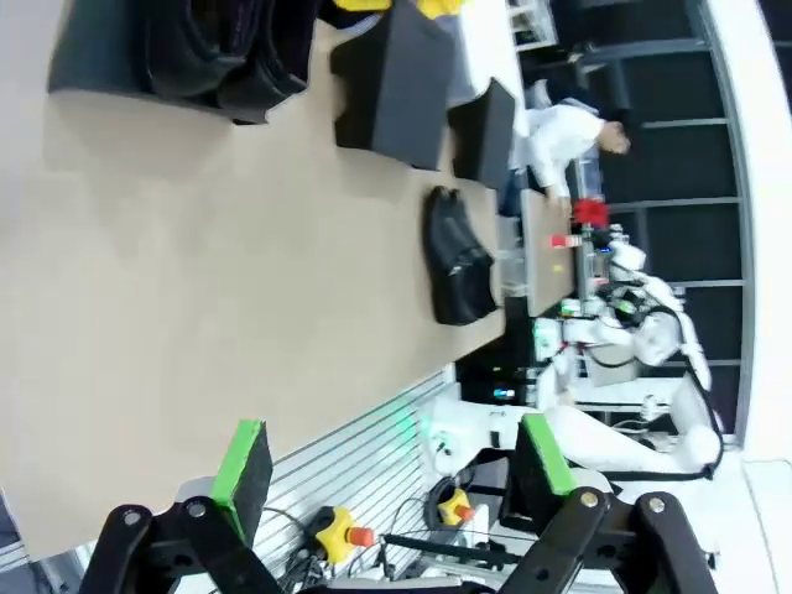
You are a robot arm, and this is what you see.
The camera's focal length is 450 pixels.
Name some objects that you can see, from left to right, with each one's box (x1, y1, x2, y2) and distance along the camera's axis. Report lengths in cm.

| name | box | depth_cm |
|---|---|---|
| black leather shoe | [144, 0, 261, 98] | 24.6 |
| black leather shoe | [217, 0, 319, 119] | 30.7 |
| red object | [346, 527, 375, 548] | 70.3 |
| black leather shoe | [422, 187, 497, 325] | 81.9 |
| red object | [551, 235, 567, 248] | 238.5 |
| red object | [574, 198, 609, 228] | 375.5 |

